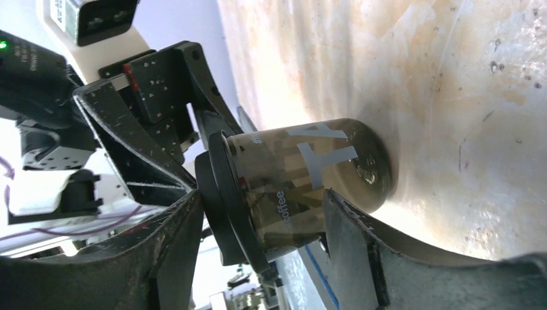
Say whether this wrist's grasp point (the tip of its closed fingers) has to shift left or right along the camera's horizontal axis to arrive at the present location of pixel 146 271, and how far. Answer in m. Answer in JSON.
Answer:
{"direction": "left", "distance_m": 0.031}

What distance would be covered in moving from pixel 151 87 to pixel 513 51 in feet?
0.706

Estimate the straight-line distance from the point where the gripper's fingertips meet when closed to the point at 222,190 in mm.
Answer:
25

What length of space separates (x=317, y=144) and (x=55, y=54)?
234 mm

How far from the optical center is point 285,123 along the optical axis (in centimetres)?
38.5

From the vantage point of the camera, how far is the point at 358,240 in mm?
93

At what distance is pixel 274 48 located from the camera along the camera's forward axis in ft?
1.121

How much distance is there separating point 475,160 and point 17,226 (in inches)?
22.35

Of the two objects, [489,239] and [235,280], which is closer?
[489,239]

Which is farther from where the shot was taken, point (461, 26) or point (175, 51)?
point (175, 51)

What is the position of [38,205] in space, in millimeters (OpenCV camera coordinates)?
(-348, 71, 408)

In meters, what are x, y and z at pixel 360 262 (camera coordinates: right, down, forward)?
(0.028, 0.034, 0.090)

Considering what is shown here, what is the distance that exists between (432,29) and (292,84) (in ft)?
0.672

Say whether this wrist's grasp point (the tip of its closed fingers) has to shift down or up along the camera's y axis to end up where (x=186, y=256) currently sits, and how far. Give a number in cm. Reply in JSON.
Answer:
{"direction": "down", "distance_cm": 1.9}

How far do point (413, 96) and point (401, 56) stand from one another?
21 mm

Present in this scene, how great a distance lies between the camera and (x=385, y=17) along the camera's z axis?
0.140 m

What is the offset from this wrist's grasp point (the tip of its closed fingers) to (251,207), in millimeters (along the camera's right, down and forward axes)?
(-7, 5, -10)

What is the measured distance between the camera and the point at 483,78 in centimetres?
10.0

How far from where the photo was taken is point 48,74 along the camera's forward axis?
221 millimetres

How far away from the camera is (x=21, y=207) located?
39.6 cm

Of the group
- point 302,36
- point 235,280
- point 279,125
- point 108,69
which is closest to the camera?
point 108,69

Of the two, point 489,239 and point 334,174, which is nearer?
point 489,239

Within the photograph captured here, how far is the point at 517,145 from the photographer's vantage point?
9.4 centimetres

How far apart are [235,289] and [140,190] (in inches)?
142.03

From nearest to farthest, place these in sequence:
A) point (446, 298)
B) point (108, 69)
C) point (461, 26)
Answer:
point (446, 298) < point (461, 26) < point (108, 69)

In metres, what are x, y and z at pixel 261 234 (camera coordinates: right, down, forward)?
(-0.006, 0.040, 0.143)

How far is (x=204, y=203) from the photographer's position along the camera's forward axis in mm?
141
